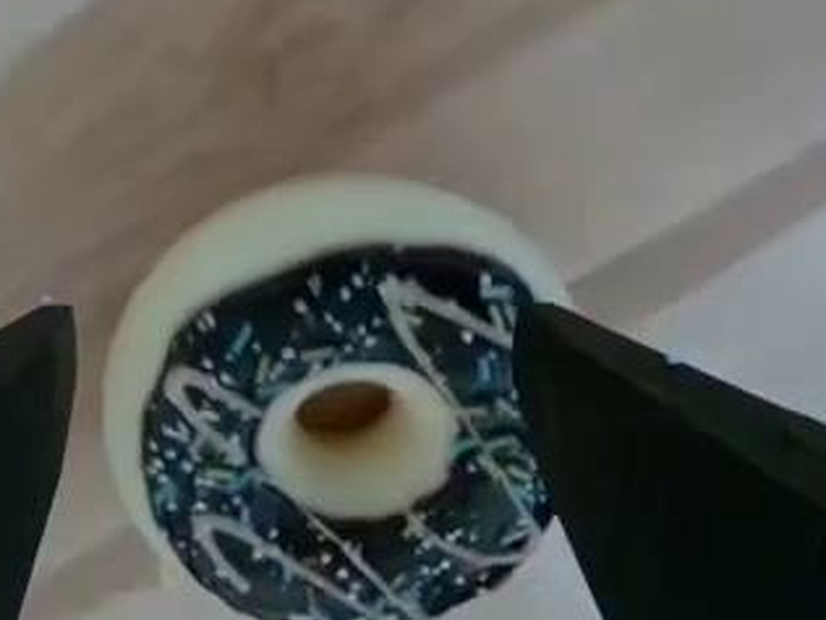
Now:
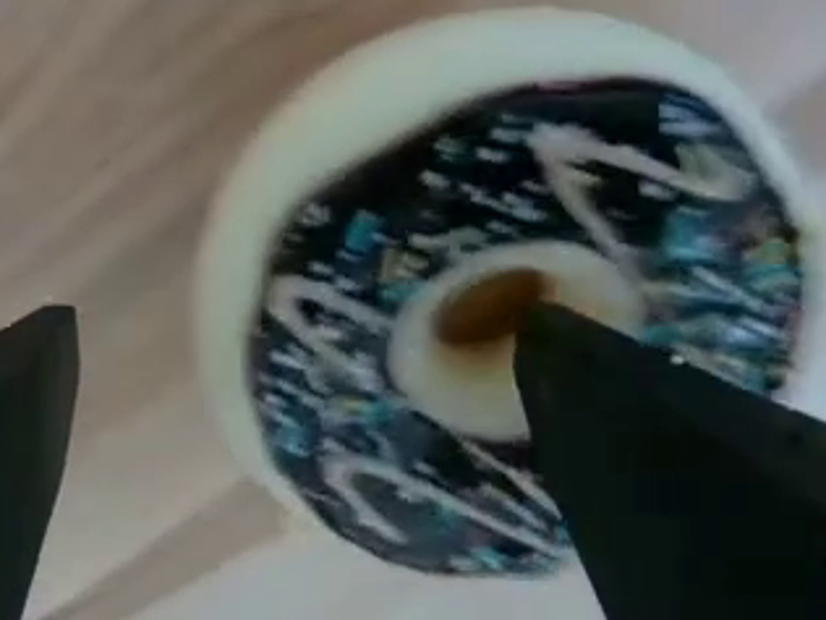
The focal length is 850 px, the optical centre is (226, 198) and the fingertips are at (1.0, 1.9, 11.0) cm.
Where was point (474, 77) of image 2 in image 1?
[346, 231]
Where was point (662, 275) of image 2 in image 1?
[472, 403]
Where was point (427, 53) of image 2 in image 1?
[312, 207]
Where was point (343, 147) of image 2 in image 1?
[231, 273]
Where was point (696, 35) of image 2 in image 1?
[527, 210]
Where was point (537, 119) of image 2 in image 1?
[387, 271]
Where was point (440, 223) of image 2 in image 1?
[306, 342]
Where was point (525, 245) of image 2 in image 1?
[371, 365]
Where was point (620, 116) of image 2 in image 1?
[449, 277]
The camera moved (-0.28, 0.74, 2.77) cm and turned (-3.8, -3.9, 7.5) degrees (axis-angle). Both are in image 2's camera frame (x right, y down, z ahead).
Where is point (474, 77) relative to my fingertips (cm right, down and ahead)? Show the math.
Same point in image 1: (346, 231)
Lens distortion: small
Corrected for the turn = (346, 231) rotated by (3.8, 3.9, -7.5) degrees = (405, 155)
Shift in y = 155 − 77 = 78 px
Pixels from centre = 155 − 198 = -43 px
Depth = (focal length × move down − pixels from centre × move ahead) / shift = (850 × 0.74 − (-43) × 2.77) / 78 = (629 − (-119.11)) / 78 = 748.11 / 78 = 9.6 cm
Right of the camera = (x − centre x) × depth / focal length = (474 − 226) × 9.6 / 850 = 2.8 cm
Down from the camera = (y − centre y) × depth / focal length = (77 − 198) × 9.6 / 850 = -1.4 cm
Offset = (right, down, depth) − fingertips = (2.8, -1.4, 9.6) − (1.0, 1.9, 11.0) = (1.8, -3.3, -1.4) cm
Would the fingertips close on that exact spot? no
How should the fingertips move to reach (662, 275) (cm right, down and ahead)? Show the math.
Same point in image 1: (472, 403)
Lens distortion: small
Corrected for the turn = (472, 403) rotated by (3.8, 3.9, -7.5) degrees = (554, 311)
Shift in x = 554 − 662 = -108 px
Pixels from centre = 554 − 226 = 328 px
Depth = (focal length × move right − pixels from centre × move ahead) / shift = (850 × (-0.28) − 328 × 2.77) / (-108) = (-238 − 908.56) / (-108) = -1146.56 / (-108) = 10.6 cm
Right of the camera = (x − centre x) × depth / focal length = (662 − 226) × 10.6 / 850 = 5.4 cm
Down from the camera = (y − centre y) × depth / focal length = (275 − 198) × 10.6 / 850 = 1.0 cm
Offset = (right, down, depth) − fingertips = (5.4, 1.0, 10.6) − (1.0, 1.9, 11.0) = (4.4, -0.9, -0.4) cm
Would the fingertips close on that exact spot? maybe
